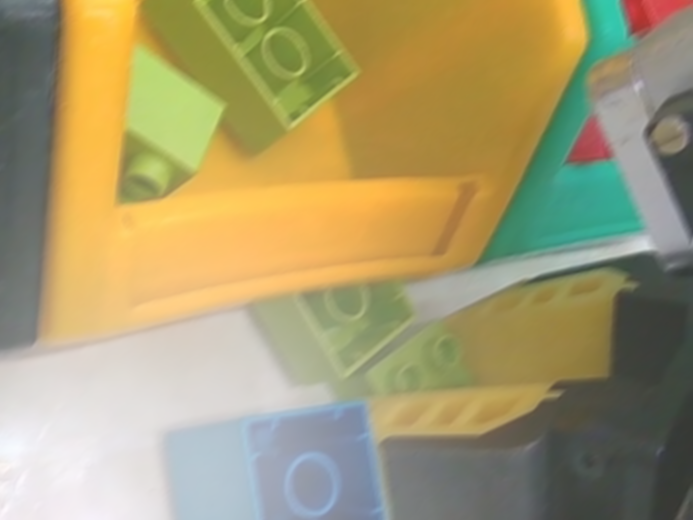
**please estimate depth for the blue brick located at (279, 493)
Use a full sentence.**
The camera's distance to the blue brick located at (279, 493) comes out to 15.9 cm.

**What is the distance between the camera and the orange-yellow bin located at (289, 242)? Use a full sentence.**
The camera is separated from the orange-yellow bin located at (289, 242) by 16.9 cm.

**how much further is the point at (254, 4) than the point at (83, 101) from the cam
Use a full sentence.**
The front-to-back separation from the point at (83, 101) back to the point at (254, 4) is 9.0 cm.

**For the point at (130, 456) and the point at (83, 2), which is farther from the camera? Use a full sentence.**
Checking the point at (130, 456) against the point at (83, 2), the farther from the camera turns out to be the point at (130, 456).

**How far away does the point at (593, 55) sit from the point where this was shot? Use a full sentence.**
Along the camera's viewing axis, the point at (593, 55) is 18.9 cm out.

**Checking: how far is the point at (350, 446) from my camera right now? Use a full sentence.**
Relative to the camera, the point at (350, 446) sits at a depth of 16.7 cm.

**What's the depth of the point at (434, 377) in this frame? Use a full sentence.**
Along the camera's viewing axis, the point at (434, 377) is 21.7 cm out.

